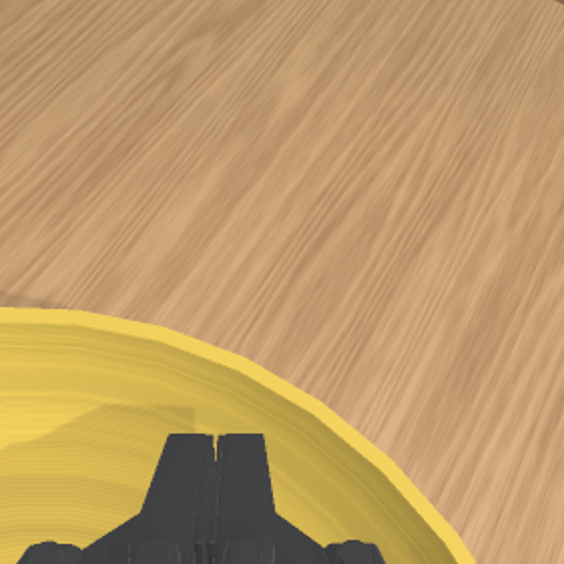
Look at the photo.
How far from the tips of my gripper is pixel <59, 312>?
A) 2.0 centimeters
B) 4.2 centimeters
B) 4.2 centimeters
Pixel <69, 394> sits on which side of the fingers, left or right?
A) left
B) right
A) left
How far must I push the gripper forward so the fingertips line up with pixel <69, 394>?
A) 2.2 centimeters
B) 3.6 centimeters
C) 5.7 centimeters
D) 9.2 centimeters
A) 2.2 centimeters
